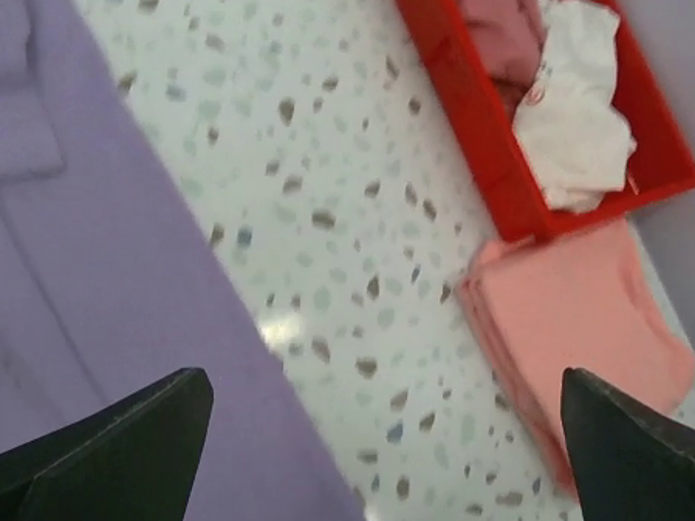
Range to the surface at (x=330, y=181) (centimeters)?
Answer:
~52 cm
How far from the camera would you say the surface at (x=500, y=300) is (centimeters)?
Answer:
~51 cm
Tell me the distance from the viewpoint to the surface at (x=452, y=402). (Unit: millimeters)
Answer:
~504 mm
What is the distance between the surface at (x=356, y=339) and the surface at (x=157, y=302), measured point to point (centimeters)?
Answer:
~15 cm
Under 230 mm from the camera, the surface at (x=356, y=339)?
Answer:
No
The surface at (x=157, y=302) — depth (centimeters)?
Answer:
~43 cm
